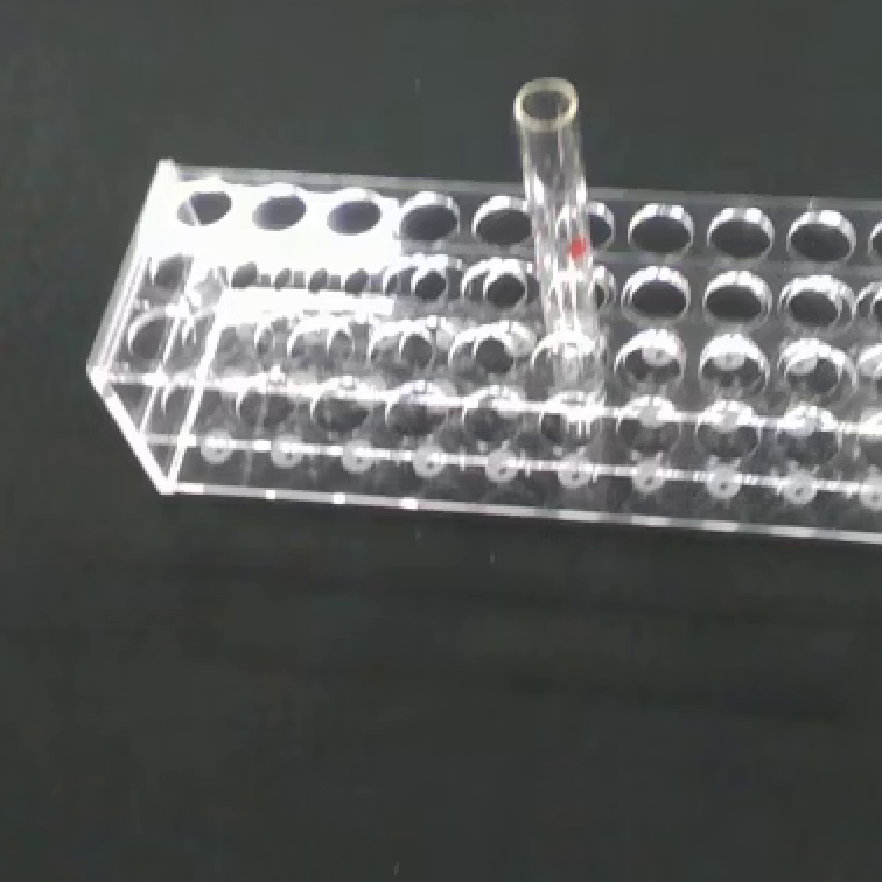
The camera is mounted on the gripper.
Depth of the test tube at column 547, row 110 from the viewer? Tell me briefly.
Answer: Roughly 36.8 centimetres from the viewpoint.
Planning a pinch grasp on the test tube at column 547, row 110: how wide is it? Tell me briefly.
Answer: Maybe 1.6 centimetres.
